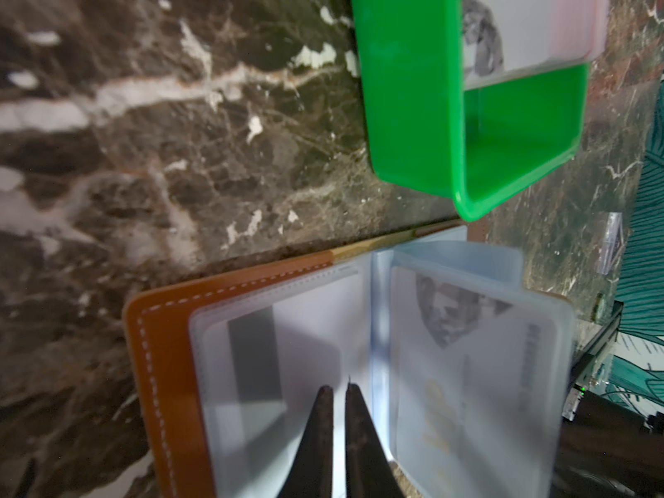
Does the tan card holder located at <158, 345> fall at a range of less than 35 mm from the camera? Answer yes or no. (Use "NOT_FOUND" if it's out of view.) Answer: No
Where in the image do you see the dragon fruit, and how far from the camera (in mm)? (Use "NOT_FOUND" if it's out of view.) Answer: NOT_FOUND
Estimate the camera's range to the surface at <547, 61>. Answer: The z-distance from the camera to the surface at <547, 61> is 81 mm.
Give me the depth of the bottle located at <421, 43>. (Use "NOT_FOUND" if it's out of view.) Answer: NOT_FOUND
